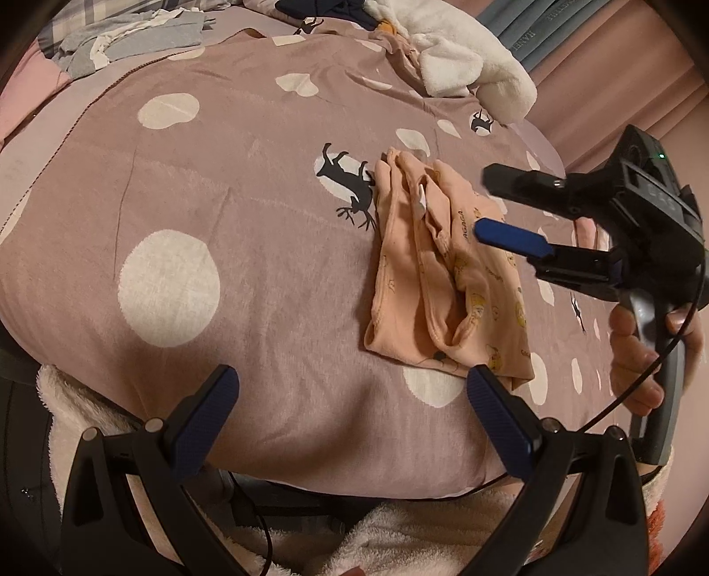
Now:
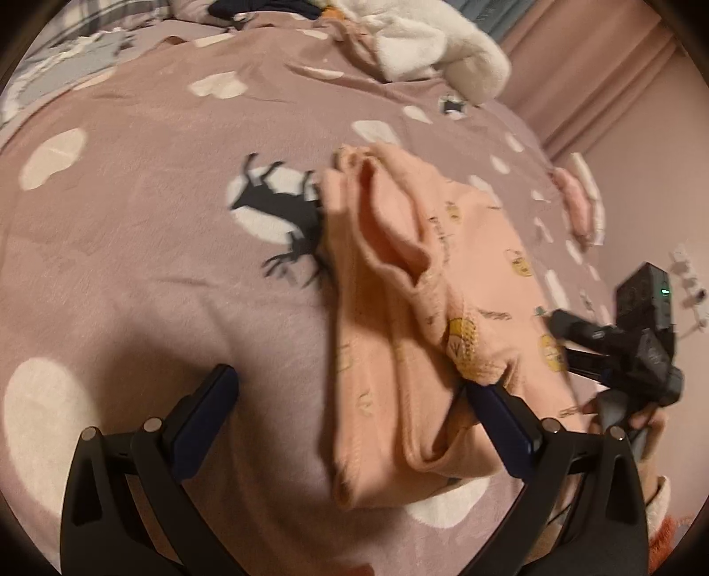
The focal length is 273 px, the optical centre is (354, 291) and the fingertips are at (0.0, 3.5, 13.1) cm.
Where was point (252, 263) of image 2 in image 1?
[330, 208]
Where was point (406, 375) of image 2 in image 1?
[425, 278]
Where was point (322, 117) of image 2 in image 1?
[374, 123]
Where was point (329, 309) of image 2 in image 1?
[373, 244]
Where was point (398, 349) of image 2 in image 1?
[421, 265]
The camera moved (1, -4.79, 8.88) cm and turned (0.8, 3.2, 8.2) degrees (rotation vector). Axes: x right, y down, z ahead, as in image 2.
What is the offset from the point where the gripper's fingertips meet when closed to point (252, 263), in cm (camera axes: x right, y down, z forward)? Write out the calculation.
In image 1: (330, 208)
Lens distortion: too large to triangulate
Estimated depth ≈ 13.4 cm
Right of the camera ≈ -5.3 cm
Down from the camera ≈ -1.4 cm
From the fingertips = (right, down, depth) - fingertips = (-5.3, -1.4, 13.4) - (0.0, 3.5, 13.1) = (-5.3, -4.9, 0.3) cm
Is that point where the fingertips would close? no
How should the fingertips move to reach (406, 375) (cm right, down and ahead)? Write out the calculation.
In image 1: (425, 278)
Lens distortion: small
Corrected for the turn = (425, 278) rotated by (-0.8, -3.2, -8.2) degrees = (407, 273)
Disparity in y = 273 - 375 = -102 px
Pixels from centre = 273 - 291 = -18 px
Depth = (focal length * move down - pixels from centre * move ahead) / disparity = (273 * (-4.79) - (-18) * 8.88) / (-102) = (-1307.67 - (-159.84)) / (-102) = -1147.83 / (-102) = 11.3 cm
Right of the camera ≈ 2.3 cm
Down from the camera ≈ 3.6 cm
From the fingertips = (right, down, depth) - fingertips = (2.3, 3.6, 11.3) - (0.0, 3.5, 13.1) = (2.3, 0.1, -1.8) cm
Is that point where the fingertips would close? maybe
